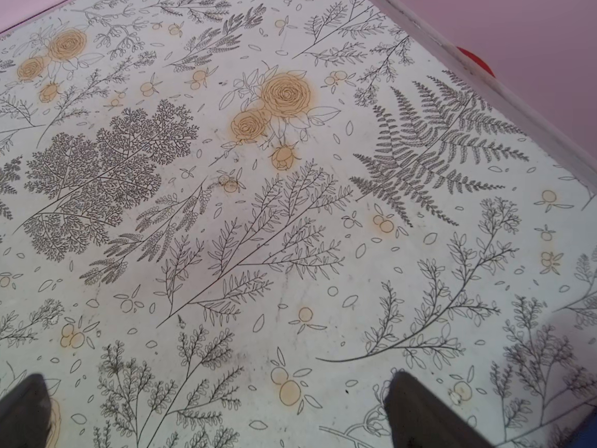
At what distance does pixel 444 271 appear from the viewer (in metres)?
0.247

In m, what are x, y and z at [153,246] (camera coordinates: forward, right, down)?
(0.232, -0.103, 0.015)

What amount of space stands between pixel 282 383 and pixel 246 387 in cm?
2.1

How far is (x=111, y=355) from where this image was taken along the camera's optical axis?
0.678 ft

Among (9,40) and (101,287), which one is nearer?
(101,287)

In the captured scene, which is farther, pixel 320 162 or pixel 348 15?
pixel 348 15

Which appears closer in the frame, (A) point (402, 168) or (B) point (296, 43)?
(A) point (402, 168)

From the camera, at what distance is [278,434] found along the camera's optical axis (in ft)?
0.674

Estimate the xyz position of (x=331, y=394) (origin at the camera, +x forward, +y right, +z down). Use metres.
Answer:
(0.216, 0.016, 0.090)

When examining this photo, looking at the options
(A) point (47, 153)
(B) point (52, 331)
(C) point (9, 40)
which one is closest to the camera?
(B) point (52, 331)

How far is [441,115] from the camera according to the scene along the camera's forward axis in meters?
0.288

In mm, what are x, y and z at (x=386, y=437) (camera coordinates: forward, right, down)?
(212, 44, 106)

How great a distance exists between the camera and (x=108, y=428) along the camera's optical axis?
19.4cm

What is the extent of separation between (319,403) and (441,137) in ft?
0.627

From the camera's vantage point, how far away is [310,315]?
229mm

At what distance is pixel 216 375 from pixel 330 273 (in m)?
0.092

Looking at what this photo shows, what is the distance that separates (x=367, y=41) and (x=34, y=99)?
0.982 ft

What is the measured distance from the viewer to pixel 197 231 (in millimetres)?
239

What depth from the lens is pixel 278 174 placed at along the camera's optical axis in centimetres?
26.0

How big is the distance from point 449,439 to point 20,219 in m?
0.284

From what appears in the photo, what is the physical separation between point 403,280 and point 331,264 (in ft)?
0.144

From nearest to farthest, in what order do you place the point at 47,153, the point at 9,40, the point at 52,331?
1. the point at 52,331
2. the point at 47,153
3. the point at 9,40

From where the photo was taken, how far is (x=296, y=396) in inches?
8.38
